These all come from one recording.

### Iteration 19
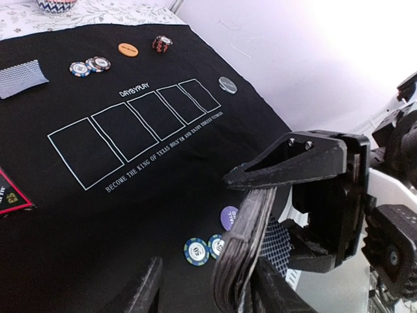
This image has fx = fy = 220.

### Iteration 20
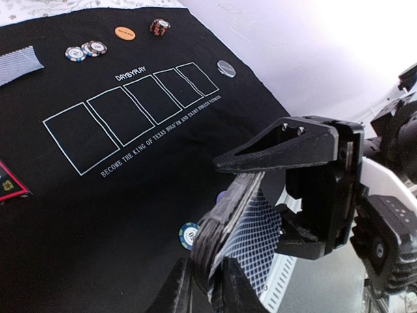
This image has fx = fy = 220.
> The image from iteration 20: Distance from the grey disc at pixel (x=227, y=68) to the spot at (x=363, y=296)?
The distance is about 821 millimetres.
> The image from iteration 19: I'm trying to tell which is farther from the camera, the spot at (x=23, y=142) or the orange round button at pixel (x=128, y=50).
The orange round button at pixel (x=128, y=50) is further away.
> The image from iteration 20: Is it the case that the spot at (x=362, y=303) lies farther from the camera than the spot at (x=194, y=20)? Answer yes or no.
no
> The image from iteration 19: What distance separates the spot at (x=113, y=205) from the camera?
Close to 254 millimetres.
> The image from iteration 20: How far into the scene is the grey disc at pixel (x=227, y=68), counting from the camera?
The grey disc at pixel (x=227, y=68) sits about 591 millimetres away.
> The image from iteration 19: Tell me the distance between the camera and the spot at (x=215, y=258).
Roughly 294 millimetres from the viewpoint.
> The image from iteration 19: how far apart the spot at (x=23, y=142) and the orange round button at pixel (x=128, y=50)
Estimated: 321 millimetres.
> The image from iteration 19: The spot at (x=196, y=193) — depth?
It's roughly 339 millimetres from the lens.
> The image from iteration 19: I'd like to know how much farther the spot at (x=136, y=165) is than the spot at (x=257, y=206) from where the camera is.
Looks like 194 millimetres.
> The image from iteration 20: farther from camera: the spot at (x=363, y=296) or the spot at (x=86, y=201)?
The spot at (x=363, y=296) sits farther back.
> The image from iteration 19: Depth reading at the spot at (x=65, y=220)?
It's about 208 millimetres away.
